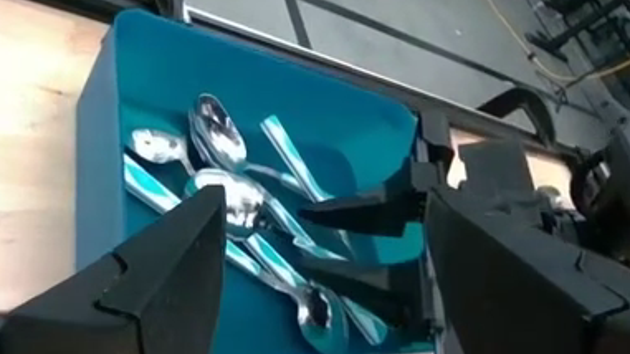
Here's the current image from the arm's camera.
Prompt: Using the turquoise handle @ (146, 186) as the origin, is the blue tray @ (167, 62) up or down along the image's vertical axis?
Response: up

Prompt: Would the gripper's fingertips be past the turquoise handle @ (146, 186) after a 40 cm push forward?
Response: yes

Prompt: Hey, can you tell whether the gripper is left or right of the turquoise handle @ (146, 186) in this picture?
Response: right

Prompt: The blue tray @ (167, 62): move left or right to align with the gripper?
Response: right

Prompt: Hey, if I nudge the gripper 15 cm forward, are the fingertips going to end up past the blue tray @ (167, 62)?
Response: no

